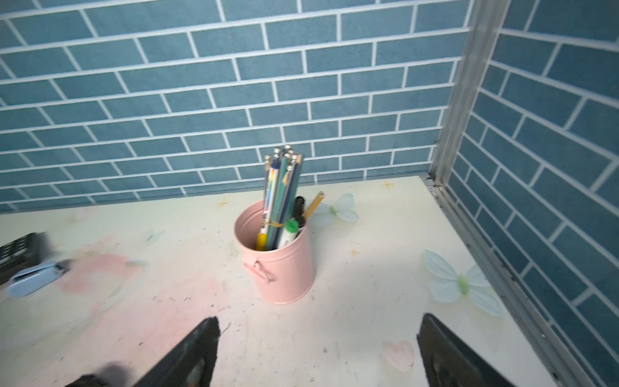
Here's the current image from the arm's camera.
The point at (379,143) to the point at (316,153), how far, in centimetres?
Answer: As the crow flies, the point at (379,143) to the point at (316,153) is 14.6 centimetres.
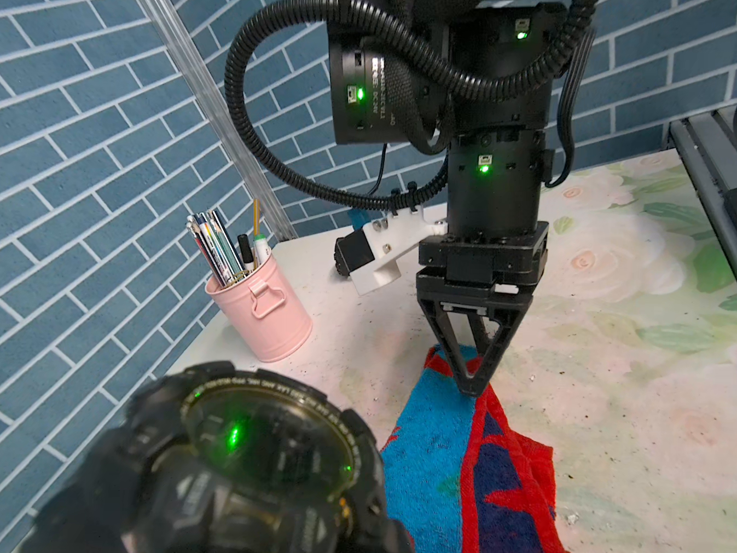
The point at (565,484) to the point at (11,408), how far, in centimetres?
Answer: As the crow flies, the point at (565,484) to the point at (11,408) is 62.0 centimetres.
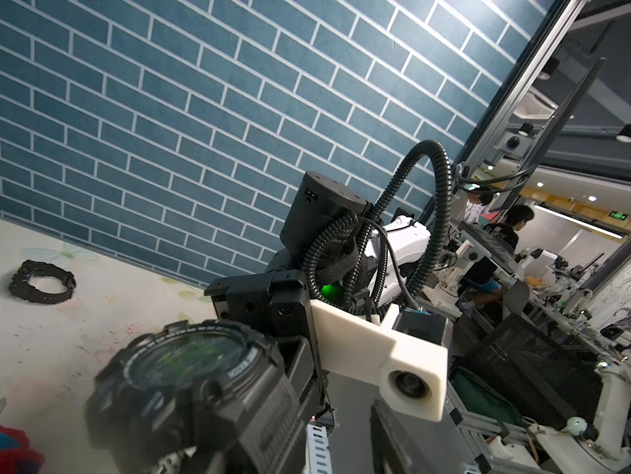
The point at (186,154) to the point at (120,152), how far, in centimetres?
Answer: As the crow flies, the point at (186,154) to the point at (120,152) is 13.9 centimetres.
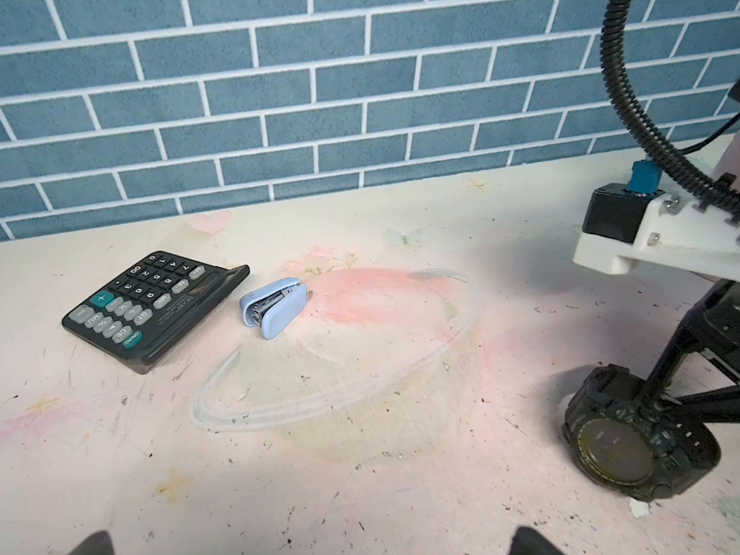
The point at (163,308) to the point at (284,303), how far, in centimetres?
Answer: As the crow flies, the point at (163,308) to the point at (284,303) is 10.3 centimetres.
